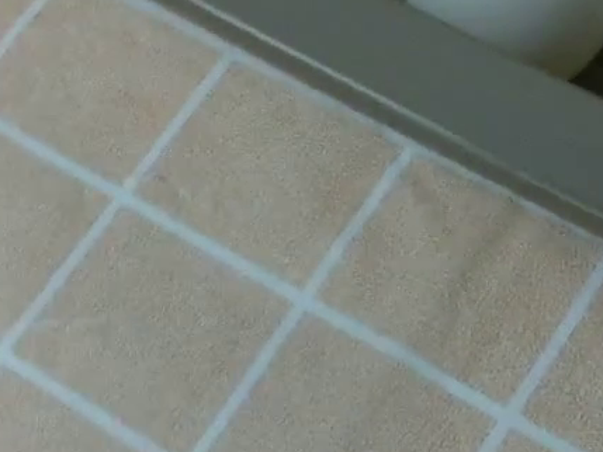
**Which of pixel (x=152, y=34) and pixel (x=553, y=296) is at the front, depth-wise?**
Pixel (x=553, y=296).

